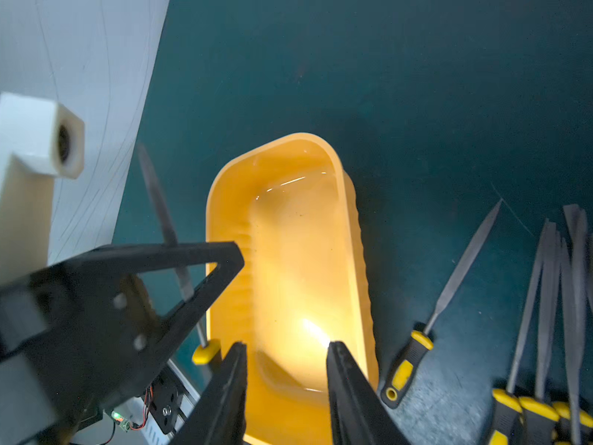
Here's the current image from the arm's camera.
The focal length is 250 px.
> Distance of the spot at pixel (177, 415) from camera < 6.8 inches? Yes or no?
No
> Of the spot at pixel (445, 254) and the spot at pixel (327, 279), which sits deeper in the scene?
spot at pixel (327, 279)
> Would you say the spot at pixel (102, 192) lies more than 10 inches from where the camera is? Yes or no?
Yes
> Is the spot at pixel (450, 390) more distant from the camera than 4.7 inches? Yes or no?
Yes
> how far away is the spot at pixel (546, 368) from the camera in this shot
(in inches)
7.1
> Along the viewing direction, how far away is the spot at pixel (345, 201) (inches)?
8.3
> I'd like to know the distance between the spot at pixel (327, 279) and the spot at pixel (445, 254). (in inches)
4.1
